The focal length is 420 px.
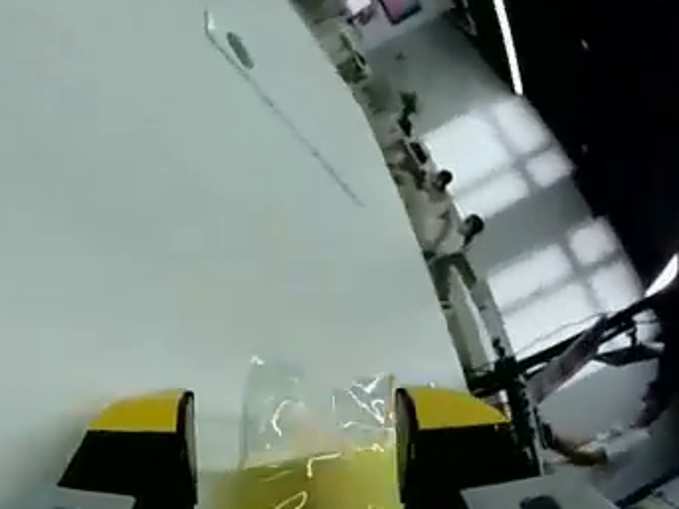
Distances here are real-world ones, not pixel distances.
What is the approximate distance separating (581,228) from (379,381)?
16.991 ft

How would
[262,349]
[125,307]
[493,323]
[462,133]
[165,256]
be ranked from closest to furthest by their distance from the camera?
[125,307] → [165,256] → [262,349] → [493,323] → [462,133]

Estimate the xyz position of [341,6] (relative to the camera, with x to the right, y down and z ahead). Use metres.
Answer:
(0.045, -1.694, 2.540)

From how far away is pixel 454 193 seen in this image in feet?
17.29

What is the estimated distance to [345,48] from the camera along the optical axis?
365.4cm

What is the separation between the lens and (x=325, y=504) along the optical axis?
11.8 cm

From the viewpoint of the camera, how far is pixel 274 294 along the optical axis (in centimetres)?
22.4

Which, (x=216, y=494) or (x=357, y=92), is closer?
(x=216, y=494)

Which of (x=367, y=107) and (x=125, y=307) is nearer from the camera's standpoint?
(x=125, y=307)

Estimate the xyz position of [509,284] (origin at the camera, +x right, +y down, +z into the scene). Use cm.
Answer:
(201.7, 39.3, 469.4)

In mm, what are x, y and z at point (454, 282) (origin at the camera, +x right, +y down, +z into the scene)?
(661, 169, 2360)

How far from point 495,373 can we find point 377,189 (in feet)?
1.96

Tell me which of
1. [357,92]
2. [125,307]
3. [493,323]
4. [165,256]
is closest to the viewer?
[125,307]

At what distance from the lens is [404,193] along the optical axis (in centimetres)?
400.1

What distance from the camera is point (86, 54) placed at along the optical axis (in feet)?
0.46

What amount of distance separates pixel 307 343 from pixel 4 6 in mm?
225

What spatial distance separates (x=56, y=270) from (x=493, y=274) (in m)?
5.08

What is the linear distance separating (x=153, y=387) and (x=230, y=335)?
54 mm

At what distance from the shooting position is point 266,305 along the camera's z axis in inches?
8.29

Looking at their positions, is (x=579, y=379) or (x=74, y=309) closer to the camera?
(x=74, y=309)

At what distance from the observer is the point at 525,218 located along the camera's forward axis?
4.86 m

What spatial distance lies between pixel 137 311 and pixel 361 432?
180mm

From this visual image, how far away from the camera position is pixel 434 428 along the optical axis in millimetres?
90
